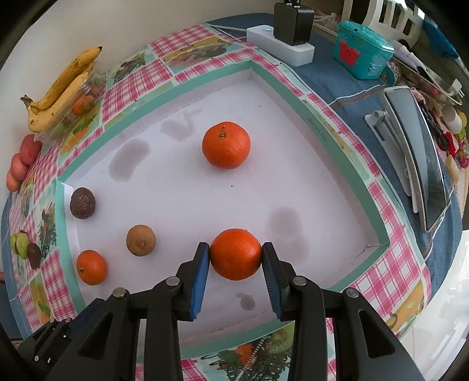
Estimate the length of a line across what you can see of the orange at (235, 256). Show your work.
Real size ≈ 3.4 cm
Endpoints: (235, 228), (235, 280)
Size in pixels = 280 - 228 = 52 px
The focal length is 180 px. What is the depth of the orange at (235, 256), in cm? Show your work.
Distance = focal length · real size / size in pixels = 180 · 3.4 / 52 = 11.8 cm
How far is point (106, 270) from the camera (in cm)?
14.3
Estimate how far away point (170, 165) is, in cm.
16.4
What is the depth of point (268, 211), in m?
0.143
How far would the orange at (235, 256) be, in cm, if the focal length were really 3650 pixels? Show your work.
Distance = focal length · real size / size in pixels = 3650 · 3.4 / 52 = 238.7 cm
